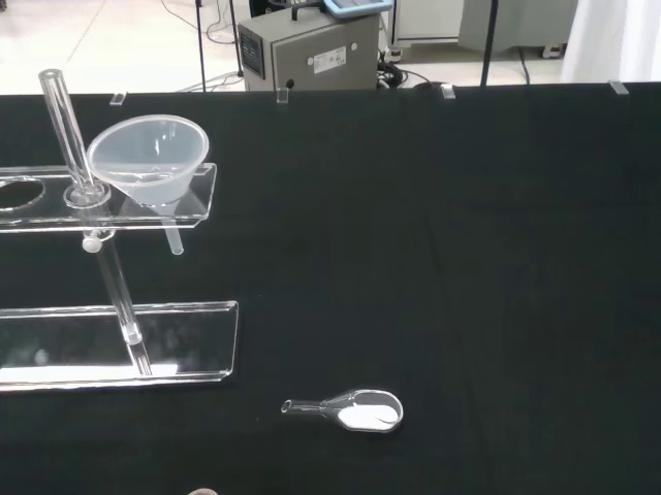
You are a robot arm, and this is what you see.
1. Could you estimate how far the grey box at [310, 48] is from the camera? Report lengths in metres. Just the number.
1.807
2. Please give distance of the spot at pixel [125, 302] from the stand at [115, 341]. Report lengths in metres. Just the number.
0.061
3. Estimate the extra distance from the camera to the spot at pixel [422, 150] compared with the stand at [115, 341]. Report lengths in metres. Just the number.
0.271
